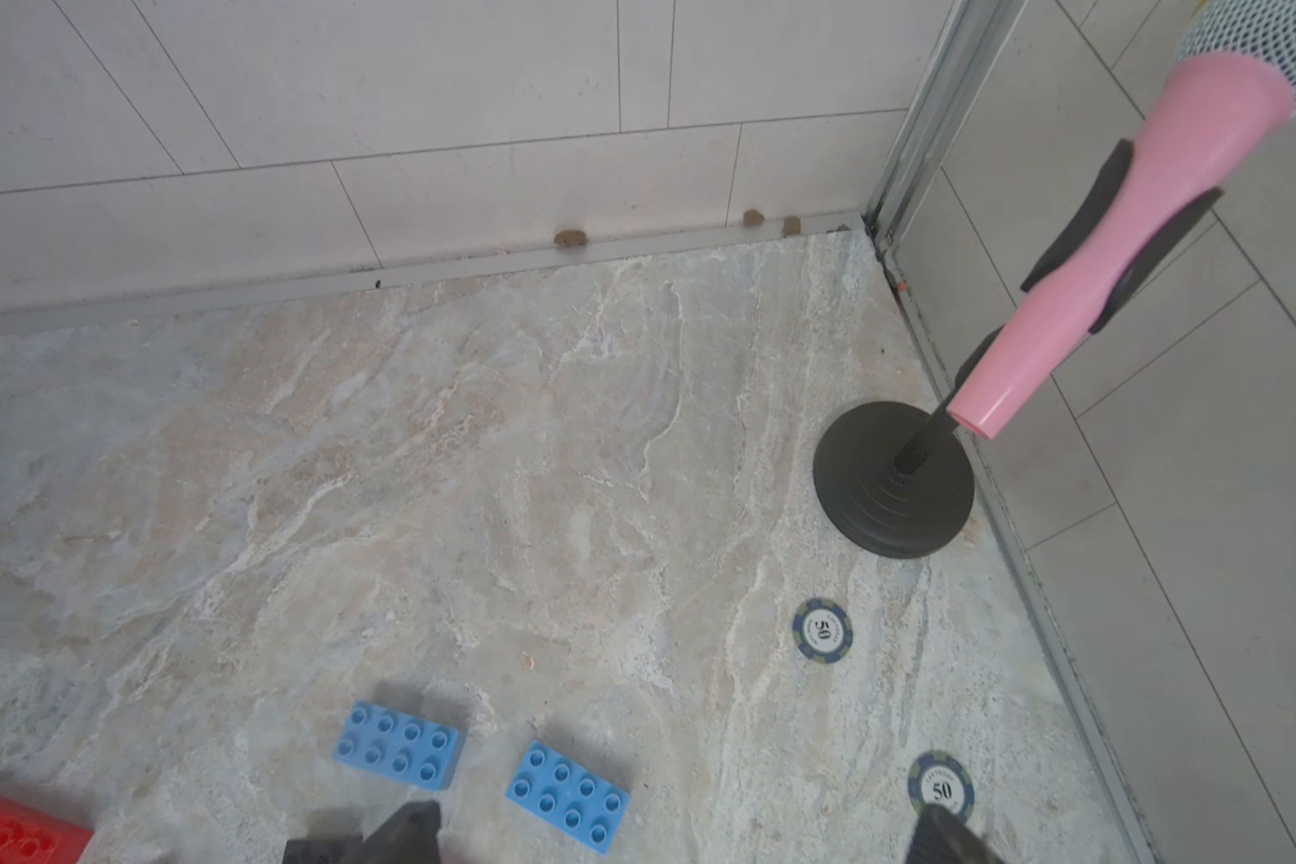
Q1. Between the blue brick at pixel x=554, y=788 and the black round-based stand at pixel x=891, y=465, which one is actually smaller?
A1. The blue brick

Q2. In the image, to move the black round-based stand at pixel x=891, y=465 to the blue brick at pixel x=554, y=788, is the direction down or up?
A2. Down

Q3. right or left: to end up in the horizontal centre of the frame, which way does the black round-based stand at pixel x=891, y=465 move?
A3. Left

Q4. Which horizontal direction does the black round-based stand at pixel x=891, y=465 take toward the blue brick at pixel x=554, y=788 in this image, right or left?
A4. Left

